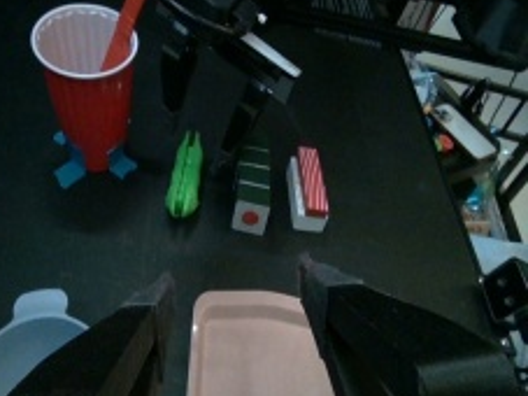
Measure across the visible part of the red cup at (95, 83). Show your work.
True size: about 8.0 cm
Endpoints: (53, 98), (132, 71)
Size in the image = sqrt((132 - 53)^2 + (98 - 71)^2) = 83 px
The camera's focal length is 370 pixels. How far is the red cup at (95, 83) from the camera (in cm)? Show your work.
Depth = focal length * true size / size in the image = 370 * 8.0 / 83 = 35.7 cm
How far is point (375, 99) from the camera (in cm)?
57.2
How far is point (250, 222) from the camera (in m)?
0.407
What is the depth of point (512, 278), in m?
0.409
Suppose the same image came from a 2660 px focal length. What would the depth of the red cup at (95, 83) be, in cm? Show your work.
Depth = focal length * true size / size in the image = 2660 * 8.0 / 83 = 256.4 cm
